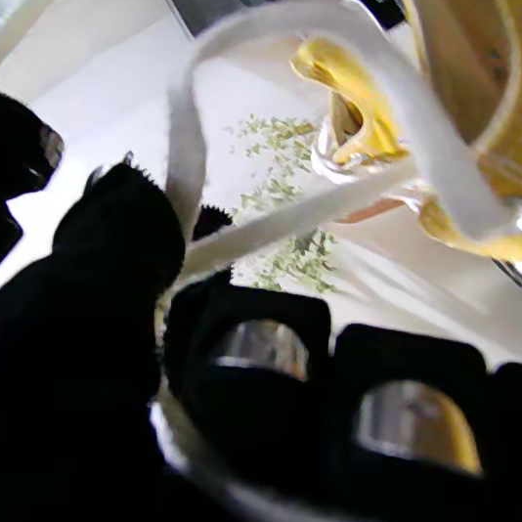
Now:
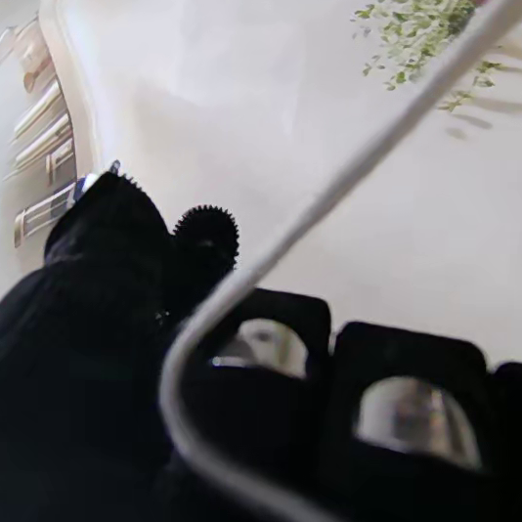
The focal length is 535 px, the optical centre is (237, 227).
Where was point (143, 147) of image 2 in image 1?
hidden
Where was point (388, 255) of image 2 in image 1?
hidden
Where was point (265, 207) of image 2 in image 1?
hidden
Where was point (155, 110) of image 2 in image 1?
hidden
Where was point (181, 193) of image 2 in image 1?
hidden
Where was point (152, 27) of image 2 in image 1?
[47, 203]
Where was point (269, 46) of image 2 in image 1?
hidden
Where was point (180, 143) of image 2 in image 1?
hidden
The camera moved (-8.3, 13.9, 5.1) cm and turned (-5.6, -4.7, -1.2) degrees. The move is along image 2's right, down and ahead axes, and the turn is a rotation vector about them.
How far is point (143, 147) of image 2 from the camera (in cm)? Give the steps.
Same point in image 1: hidden, so can't triangulate
Estimated depth ≈ 57.6 cm
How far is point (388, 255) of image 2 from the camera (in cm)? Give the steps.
Same point in image 1: hidden, so can't triangulate
Estimated depth ≈ 40.0 cm
